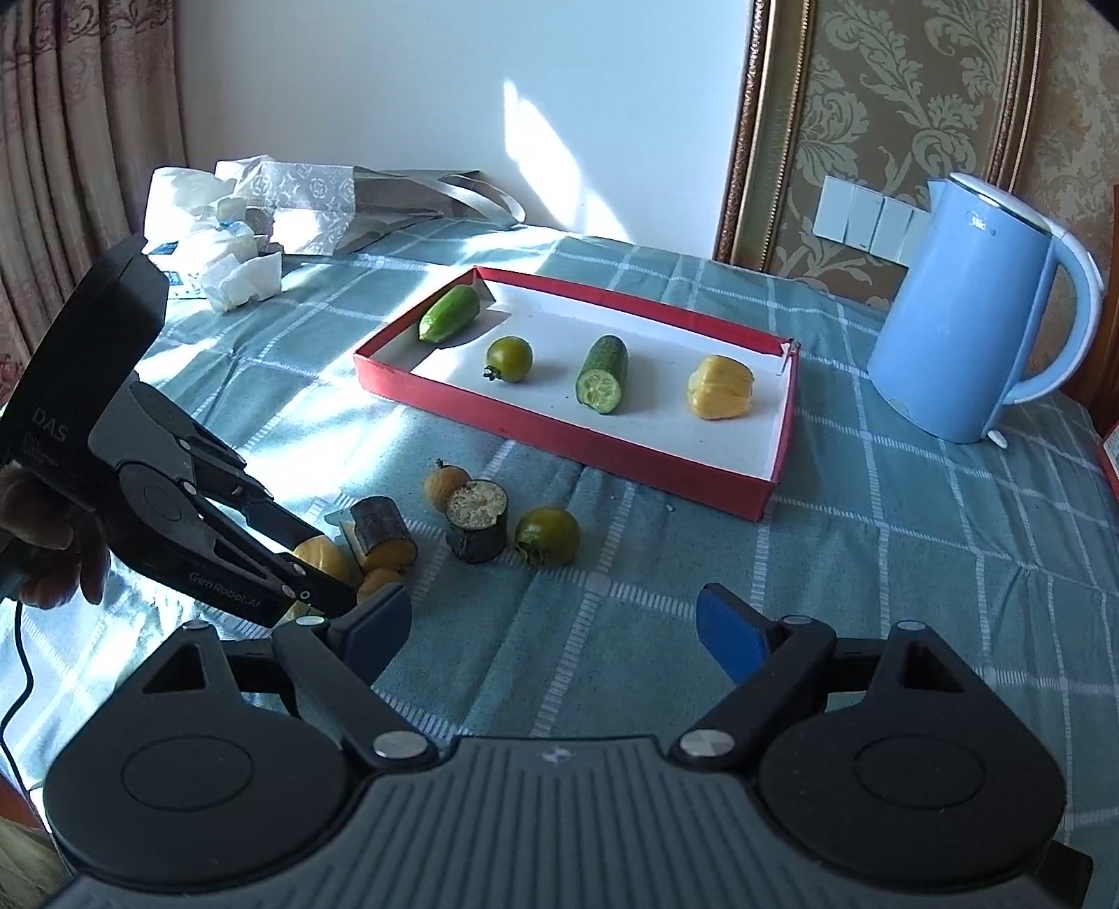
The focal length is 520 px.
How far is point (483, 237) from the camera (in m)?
0.627
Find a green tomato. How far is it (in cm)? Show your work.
Position in the image: (510, 354)
Opposite edges: (486, 357), (532, 361)
Size in pixels = sqrt((532 - 486)^2 + (361 - 357)^2) = 46 px
Actual size ≈ 3.4 cm
Depth = focal length * actual size / size in pixels = 520 * 3.4 / 46 = 38.4 cm
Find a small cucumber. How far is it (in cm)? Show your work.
Position in the image: (600, 383)
Opposite edges: (583, 365), (625, 381)
Size in pixels = sqrt((625 - 583)^2 + (381 - 365)^2) = 45 px
Actual size ≈ 3.2 cm
Depth = focal length * actual size / size in pixels = 520 * 3.2 / 45 = 37.0 cm
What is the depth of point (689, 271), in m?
0.581
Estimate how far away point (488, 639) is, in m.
0.253
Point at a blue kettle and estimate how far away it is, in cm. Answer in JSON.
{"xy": [957, 335], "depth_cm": 34.4}
